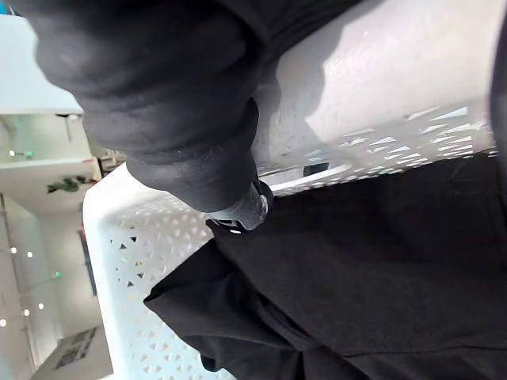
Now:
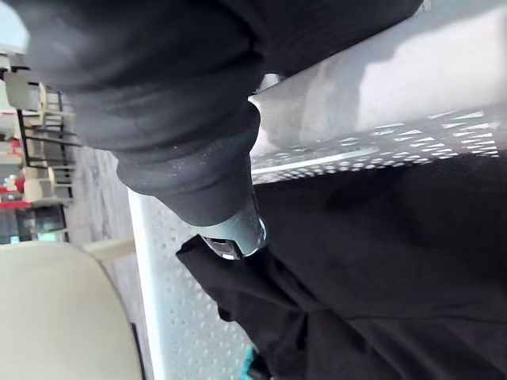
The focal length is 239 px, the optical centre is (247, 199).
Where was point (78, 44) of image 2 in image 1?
on the gripper
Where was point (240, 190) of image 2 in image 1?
on the gripper
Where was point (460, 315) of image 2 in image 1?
moved
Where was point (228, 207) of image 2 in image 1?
on the gripper
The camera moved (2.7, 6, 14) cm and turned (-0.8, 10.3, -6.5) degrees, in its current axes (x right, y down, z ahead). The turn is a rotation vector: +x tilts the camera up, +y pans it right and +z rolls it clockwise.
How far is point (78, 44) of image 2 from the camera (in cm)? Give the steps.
Same point in image 1: it moves with the camera, so can't triangulate
Depth ≈ 3.7 cm
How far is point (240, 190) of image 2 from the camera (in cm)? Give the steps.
Same point in image 1: it moves with the camera, so can't triangulate
Depth ≈ 7.0 cm
